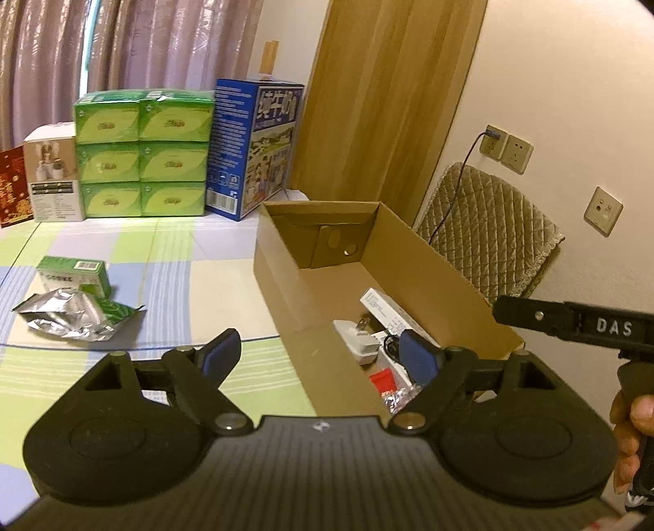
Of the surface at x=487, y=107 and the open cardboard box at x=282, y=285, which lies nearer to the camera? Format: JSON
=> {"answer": "open cardboard box at x=282, y=285"}
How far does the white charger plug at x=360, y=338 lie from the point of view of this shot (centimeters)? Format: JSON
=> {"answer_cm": 36.2}
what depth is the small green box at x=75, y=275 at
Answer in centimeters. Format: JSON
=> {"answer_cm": 32.1}
